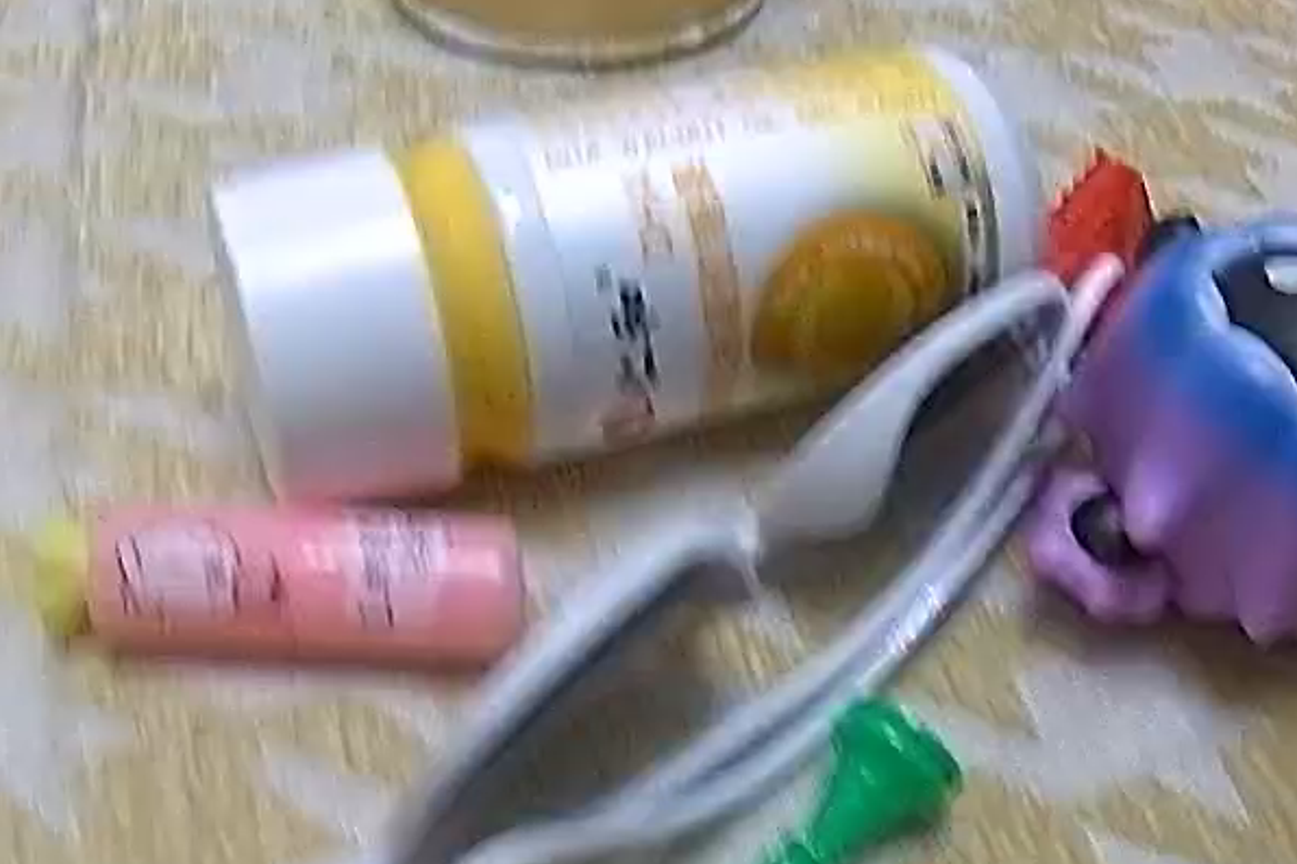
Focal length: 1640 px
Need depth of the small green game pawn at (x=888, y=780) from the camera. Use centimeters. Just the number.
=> 18.1
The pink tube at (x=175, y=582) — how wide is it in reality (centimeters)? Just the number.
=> 1.8
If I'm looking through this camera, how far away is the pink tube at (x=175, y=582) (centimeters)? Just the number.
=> 18.7
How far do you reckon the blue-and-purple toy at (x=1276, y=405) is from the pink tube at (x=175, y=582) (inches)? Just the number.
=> 5.1
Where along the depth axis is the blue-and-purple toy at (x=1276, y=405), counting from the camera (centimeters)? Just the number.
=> 17.5
